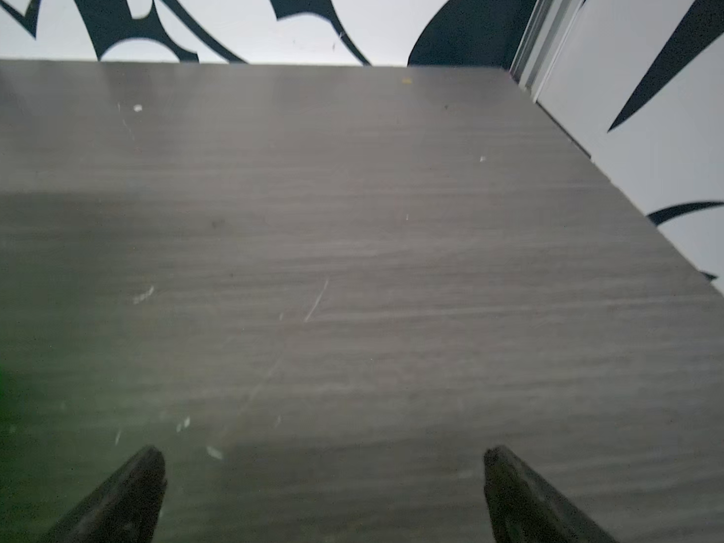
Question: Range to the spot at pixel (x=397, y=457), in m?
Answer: around 0.135 meters

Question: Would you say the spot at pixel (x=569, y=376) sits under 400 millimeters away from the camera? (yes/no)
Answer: yes

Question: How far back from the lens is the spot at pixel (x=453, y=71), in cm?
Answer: around 40.8 centimeters

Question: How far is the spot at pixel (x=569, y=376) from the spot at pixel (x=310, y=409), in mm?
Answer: around 125 millimeters

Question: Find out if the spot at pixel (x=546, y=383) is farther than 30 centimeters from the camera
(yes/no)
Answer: no

